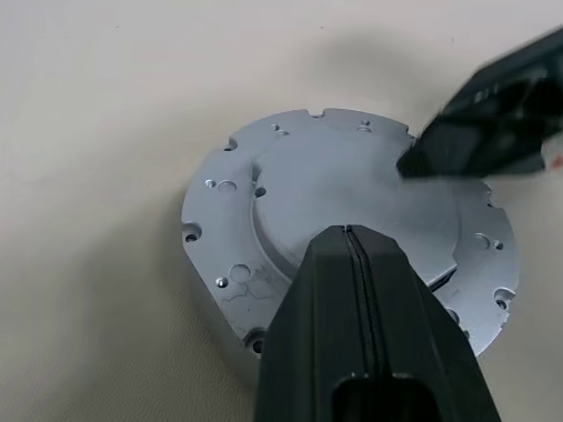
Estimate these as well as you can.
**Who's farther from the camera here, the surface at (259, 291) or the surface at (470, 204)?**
surface at (470, 204)

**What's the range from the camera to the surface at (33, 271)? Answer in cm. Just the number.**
13.4

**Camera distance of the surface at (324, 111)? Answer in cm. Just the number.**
14.3

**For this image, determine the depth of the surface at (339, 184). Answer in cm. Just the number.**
11.7

